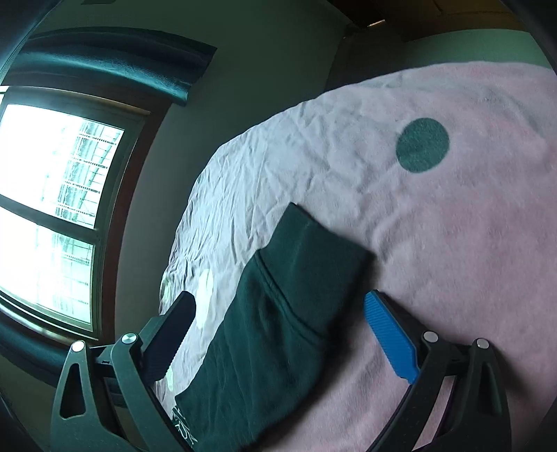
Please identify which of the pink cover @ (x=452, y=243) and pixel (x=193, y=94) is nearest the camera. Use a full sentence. Of the pink cover @ (x=452, y=243) and pixel (x=193, y=94), the camera is closer to the pink cover @ (x=452, y=243).
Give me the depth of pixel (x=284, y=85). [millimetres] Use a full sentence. The depth of pixel (x=284, y=85) is 811 mm.
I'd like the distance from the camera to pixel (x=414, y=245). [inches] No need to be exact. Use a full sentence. Relative to the camera, pixel (x=414, y=245) sits at a depth of 4 in.
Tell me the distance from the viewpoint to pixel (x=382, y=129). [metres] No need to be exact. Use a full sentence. Measured from the camera, pixel (x=382, y=129) is 0.13 m away.
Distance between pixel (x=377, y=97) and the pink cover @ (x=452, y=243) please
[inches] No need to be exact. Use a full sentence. The pink cover @ (x=452, y=243) lies at a distance from pixel (x=377, y=97) of about 5 in.
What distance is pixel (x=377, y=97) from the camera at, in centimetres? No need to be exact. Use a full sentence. Pixel (x=377, y=97) sits 13 cm from the camera.
